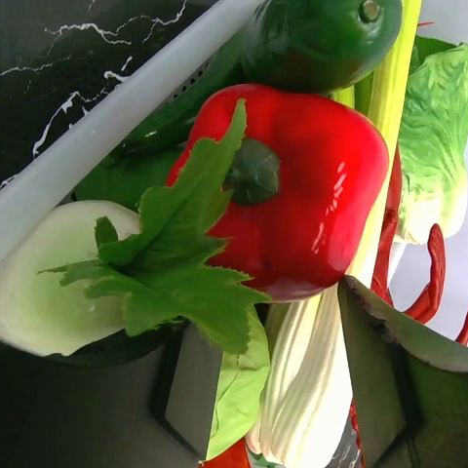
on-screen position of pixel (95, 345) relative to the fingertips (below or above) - Below
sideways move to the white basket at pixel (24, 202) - Left: 79 mm
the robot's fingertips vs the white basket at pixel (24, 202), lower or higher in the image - Lower
